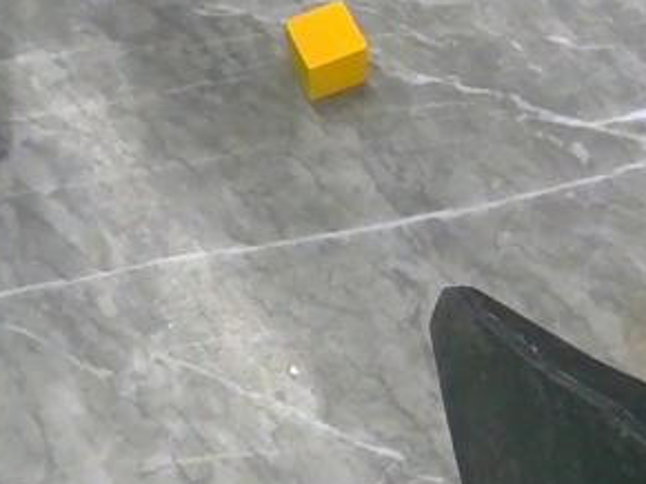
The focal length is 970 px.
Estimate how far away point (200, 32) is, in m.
0.409
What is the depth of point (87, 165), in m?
0.389
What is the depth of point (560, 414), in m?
0.099
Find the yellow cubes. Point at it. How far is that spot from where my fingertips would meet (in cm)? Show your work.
Where the fingertips would meet: pixel (148, 310), depth ~ 14.9 cm
Yellow cubes: pixel (327, 47), depth ~ 36.7 cm
Ahead = object depth - fingertip depth = 36.7 - 14.9 = 21.8 cm
Right of the fingertips ~ 5.9 cm
Down from the fingertips ~ -7.2 cm
Distance = sqrt(ahead**2 + right**2 + down**2) = sqrt(21.8**2 + 5.9**2 + (-7.2)**2) = 23.7 cm
